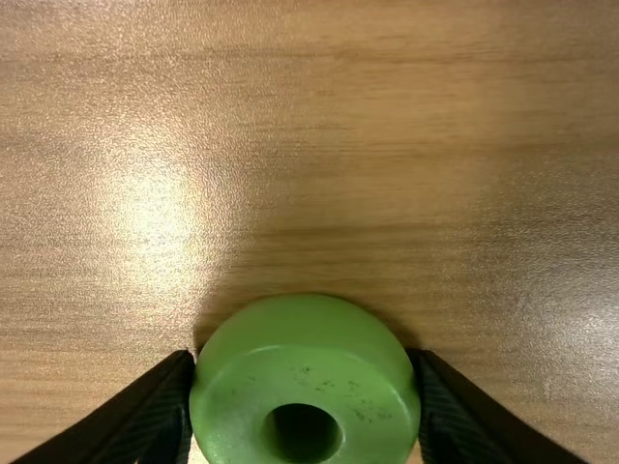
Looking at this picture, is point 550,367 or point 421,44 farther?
point 550,367

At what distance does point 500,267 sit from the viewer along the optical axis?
8.6 cm

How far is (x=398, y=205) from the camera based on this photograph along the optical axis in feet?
0.272

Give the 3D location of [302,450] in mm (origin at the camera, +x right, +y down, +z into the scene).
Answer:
(0, 50, 86)

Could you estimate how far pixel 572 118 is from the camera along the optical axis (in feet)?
0.243

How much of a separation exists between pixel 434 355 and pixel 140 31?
9.4 cm

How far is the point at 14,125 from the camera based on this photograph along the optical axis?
8.2cm

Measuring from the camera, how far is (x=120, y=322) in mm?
99

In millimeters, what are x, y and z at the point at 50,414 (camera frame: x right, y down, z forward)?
(-77, 55, 113)

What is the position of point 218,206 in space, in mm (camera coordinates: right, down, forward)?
(-19, -6, 86)

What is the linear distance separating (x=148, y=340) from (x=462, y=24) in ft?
0.340

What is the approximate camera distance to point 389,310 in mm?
92

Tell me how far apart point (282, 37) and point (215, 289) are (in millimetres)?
59

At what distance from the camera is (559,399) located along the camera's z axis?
98 millimetres

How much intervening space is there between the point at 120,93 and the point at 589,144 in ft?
0.320

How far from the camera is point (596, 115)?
74 millimetres

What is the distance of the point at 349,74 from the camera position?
2.92 inches

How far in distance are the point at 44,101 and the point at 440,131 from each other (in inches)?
3.32

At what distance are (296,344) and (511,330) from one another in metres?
0.055

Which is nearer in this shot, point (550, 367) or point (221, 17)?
point (221, 17)
